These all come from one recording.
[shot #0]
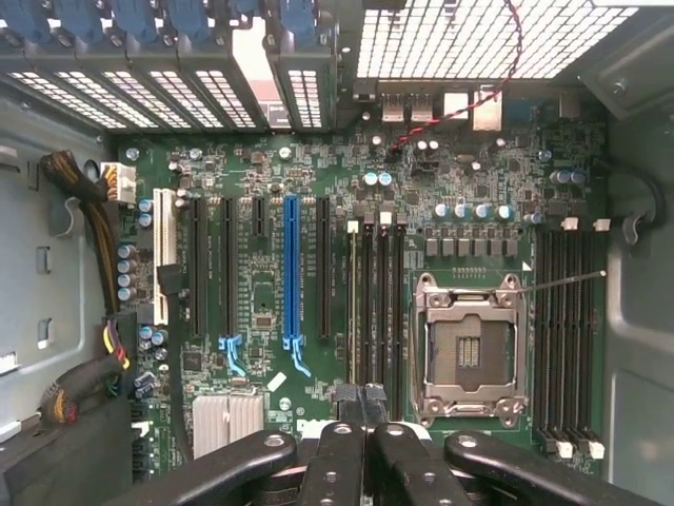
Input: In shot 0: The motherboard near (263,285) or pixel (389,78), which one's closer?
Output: pixel (389,78)
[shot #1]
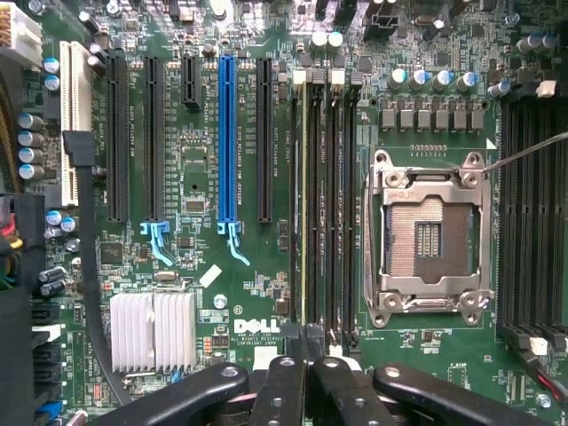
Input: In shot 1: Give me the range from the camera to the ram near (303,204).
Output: 8 inches
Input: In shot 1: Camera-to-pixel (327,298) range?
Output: 8 inches
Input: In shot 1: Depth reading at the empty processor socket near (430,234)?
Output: 8 inches
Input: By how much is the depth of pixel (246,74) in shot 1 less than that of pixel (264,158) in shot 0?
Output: 3 inches
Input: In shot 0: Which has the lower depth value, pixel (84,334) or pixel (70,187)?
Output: pixel (70,187)
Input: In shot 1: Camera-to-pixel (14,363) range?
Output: 6 inches
